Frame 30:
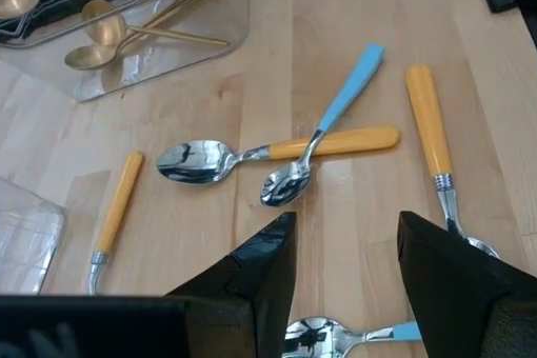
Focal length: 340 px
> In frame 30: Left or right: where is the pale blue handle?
Right
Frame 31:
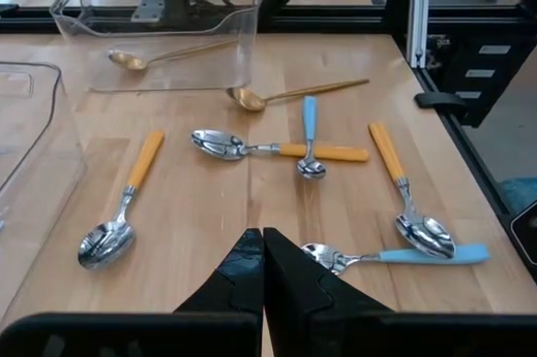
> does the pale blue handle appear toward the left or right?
Right
